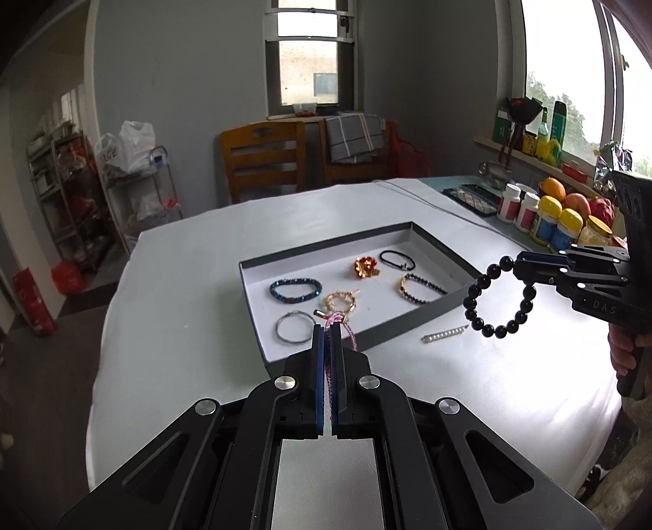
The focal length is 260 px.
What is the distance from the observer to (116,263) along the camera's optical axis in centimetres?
168.6

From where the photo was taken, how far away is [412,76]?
1126mm

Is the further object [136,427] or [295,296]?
[295,296]

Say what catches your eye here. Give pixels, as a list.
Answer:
- black bead bracelet (498, 303)

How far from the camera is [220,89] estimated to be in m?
0.938

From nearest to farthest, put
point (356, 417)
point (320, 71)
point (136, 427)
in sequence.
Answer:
point (356, 417), point (136, 427), point (320, 71)

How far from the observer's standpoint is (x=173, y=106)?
88.3cm

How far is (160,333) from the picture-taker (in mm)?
280

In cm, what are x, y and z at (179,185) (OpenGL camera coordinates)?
(-74.1, 40.5, -110.3)

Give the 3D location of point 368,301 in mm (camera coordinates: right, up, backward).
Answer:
(54, -47, -323)

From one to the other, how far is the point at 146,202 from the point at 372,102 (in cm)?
125.7

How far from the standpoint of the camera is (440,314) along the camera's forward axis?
0.297 meters

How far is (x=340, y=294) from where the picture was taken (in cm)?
32.9

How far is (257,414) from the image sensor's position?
6.1 cm

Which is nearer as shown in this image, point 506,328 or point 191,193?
point 506,328

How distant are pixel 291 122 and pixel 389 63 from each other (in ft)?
2.238

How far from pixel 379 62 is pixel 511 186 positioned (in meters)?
1.105

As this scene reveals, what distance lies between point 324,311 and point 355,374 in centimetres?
22.9
